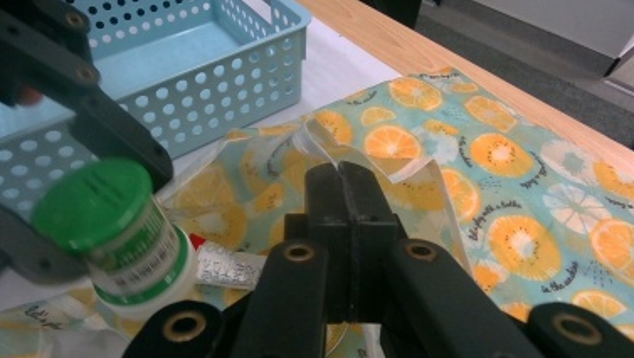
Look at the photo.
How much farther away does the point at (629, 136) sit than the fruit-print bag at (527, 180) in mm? 926 mm
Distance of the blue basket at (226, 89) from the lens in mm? 279 mm
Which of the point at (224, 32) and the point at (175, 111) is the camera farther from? The point at (224, 32)
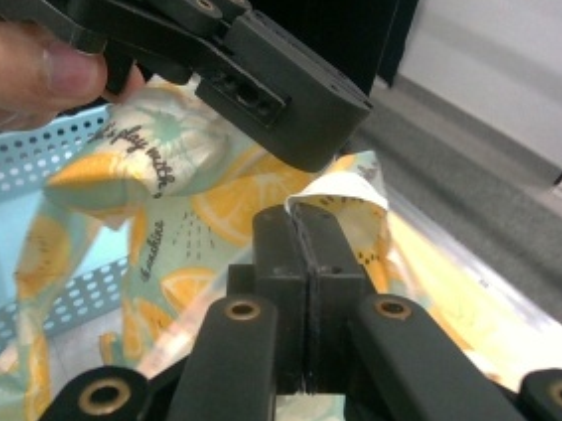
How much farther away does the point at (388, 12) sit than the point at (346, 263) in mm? 1334 mm
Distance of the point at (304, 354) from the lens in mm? 82 mm
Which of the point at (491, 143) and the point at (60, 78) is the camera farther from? The point at (491, 143)
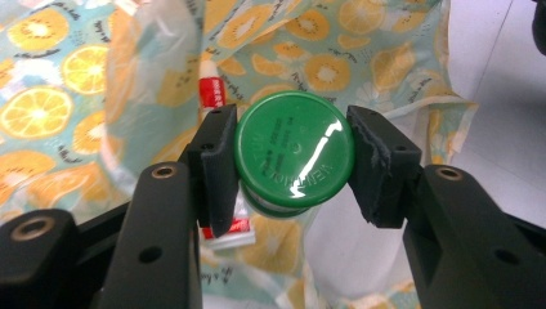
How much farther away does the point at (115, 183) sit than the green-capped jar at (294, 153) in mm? 28 mm
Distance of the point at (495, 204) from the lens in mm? 65 mm
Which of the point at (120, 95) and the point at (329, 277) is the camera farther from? The point at (329, 277)
